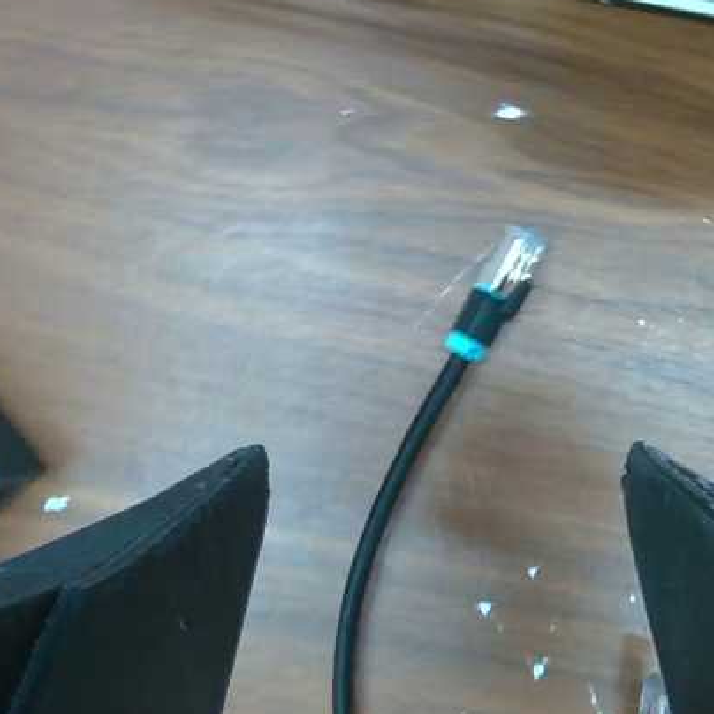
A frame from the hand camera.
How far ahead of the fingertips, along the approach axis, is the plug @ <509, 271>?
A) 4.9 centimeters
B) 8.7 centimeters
B
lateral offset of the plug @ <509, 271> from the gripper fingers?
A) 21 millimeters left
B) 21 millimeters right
B
